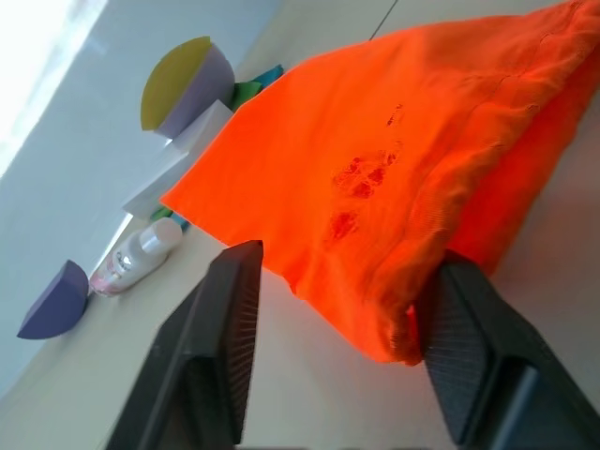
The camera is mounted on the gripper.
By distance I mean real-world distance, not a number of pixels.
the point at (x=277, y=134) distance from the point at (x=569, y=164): 0.154 metres
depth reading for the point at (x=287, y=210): 0.170 metres
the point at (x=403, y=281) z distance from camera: 0.079 metres
